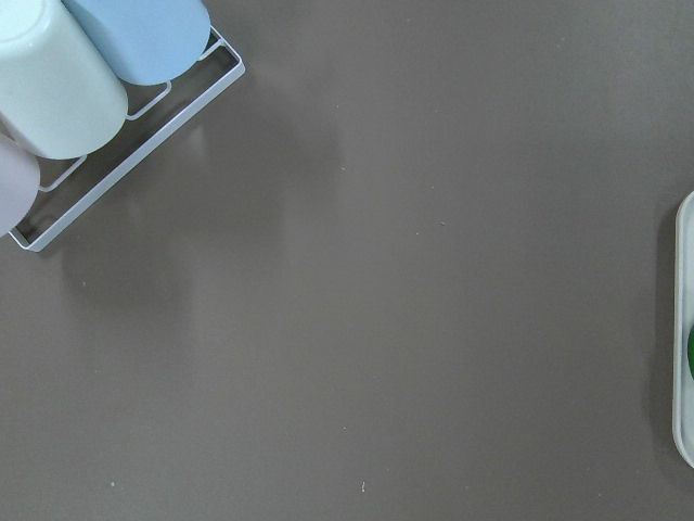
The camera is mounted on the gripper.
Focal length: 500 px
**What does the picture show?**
A plain grey surface seen from above, with pastel cups on a white rack in the top left corner and part of a white tray-like object at the right edge.

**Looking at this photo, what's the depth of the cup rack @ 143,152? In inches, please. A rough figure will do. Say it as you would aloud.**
Sixteen inches.

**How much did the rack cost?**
The photo can't tell us what the rack cost.

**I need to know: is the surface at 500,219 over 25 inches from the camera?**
No.

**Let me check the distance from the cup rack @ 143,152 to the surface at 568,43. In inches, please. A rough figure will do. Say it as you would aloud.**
Fourteen inches.

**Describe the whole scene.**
Most of the view is a bare grey-brown surface with a few tiny pale specks and soft shadows. At the top left, pale blue, pale mint and pinkish-white cups lie on a white rack that is partly out of view. At the right edge, a white object with rounded corners is cut off, with a bit of something green in it.

